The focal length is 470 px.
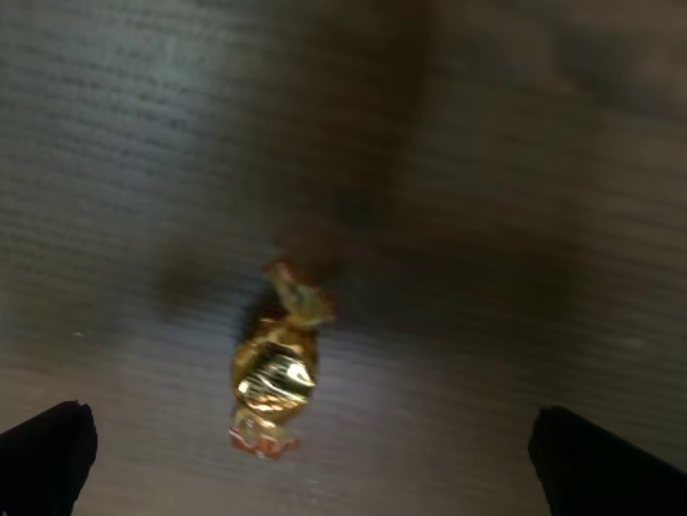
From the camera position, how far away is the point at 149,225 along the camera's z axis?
0.360 feet

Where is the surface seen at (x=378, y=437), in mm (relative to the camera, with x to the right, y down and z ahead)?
(10, 52, 135)

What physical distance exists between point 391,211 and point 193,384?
7.1 cm

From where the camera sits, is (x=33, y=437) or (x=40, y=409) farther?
(x=40, y=409)

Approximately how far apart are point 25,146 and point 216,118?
44mm

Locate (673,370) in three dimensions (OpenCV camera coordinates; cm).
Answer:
(8.9, 3.0, 13.1)

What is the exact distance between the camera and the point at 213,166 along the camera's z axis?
0.347 ft

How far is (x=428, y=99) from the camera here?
0.338 feet

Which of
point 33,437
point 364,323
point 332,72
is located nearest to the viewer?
point 33,437

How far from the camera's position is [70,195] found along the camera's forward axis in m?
0.106

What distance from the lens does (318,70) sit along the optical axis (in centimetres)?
10.0

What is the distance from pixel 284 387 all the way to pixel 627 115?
0.099 m

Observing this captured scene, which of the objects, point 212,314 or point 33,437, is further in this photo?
point 212,314

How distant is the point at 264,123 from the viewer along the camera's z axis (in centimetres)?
10.3

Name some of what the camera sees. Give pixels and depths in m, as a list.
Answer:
- gold foil-wrapped candy (274, 364): 0.110 m

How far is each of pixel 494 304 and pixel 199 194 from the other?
0.078m

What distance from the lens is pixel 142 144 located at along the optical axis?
103 millimetres

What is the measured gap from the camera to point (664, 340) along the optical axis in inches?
5.00
